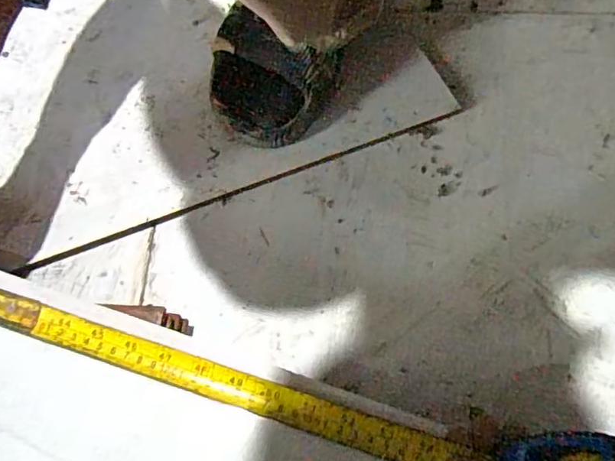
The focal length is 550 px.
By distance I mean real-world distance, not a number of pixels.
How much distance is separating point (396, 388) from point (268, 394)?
0.11 metres

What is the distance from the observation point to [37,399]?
36.9cm

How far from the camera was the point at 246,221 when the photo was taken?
483 mm

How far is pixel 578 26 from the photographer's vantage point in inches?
23.06

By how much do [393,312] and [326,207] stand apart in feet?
0.36

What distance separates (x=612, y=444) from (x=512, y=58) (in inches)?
15.69

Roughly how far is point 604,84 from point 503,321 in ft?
0.94

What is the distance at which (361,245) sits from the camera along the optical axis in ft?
1.55

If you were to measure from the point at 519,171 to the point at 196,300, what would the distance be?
310mm

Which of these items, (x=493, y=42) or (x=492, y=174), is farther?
(x=493, y=42)

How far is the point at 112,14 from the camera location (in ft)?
1.93

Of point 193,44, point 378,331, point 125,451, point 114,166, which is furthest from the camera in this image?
point 193,44

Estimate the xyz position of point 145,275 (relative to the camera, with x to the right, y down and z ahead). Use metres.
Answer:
(-0.136, 0.038, 0.465)

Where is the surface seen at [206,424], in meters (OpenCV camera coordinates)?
(-0.065, 0.124, 0.358)

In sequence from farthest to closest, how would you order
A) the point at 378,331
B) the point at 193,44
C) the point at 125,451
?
the point at 193,44
the point at 378,331
the point at 125,451

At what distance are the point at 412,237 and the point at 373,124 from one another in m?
0.12

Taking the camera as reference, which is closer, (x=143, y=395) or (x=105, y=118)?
(x=143, y=395)

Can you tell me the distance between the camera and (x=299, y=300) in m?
0.46

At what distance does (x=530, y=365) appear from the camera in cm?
42.7

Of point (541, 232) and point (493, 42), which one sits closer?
point (541, 232)

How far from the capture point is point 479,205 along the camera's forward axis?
0.49 metres

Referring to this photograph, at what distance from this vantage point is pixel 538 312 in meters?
0.45

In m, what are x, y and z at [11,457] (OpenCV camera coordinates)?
(-0.186, 0.142, 0.354)
